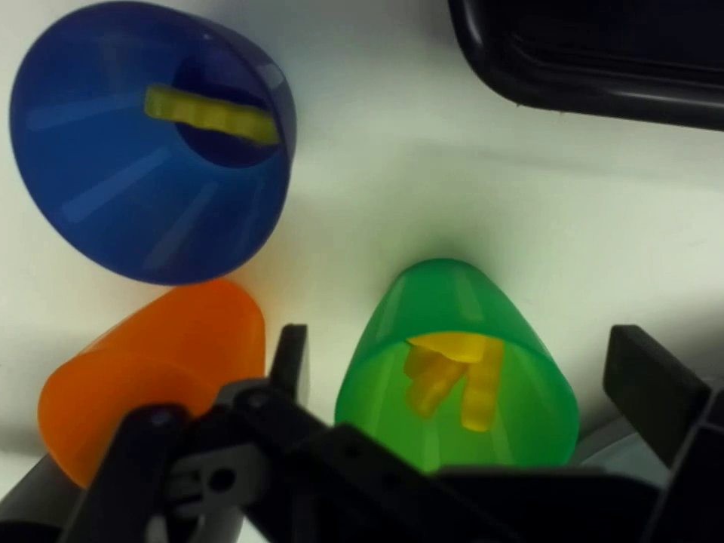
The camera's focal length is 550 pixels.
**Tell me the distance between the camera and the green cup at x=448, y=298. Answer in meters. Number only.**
0.189

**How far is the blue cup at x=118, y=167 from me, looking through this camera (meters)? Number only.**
0.195

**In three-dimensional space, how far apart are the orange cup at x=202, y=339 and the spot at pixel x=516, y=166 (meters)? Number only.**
0.137

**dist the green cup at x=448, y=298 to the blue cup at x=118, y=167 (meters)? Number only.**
0.125

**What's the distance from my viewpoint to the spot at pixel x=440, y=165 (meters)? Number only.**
0.217

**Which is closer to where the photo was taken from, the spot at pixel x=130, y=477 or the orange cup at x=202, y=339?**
spot at pixel x=130, y=477

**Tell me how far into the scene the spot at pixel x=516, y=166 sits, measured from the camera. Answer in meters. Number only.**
0.214

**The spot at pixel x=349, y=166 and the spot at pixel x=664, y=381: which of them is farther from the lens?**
spot at pixel x=349, y=166

